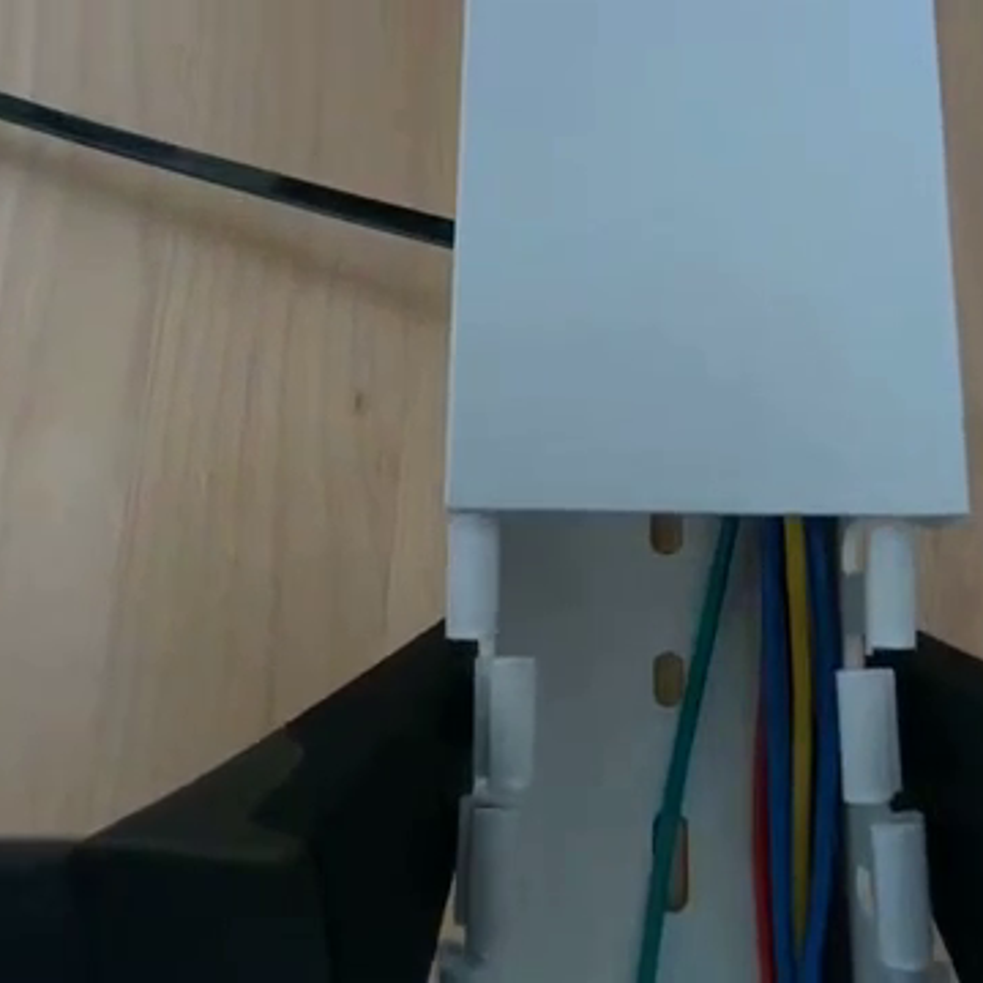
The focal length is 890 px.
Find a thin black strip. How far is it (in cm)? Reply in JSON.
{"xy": [372, 214], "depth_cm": 14.2}
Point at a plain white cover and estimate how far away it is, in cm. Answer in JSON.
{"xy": [705, 318], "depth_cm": 8.6}
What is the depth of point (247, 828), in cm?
5.8
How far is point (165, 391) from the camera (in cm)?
14.0
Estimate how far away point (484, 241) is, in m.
0.09
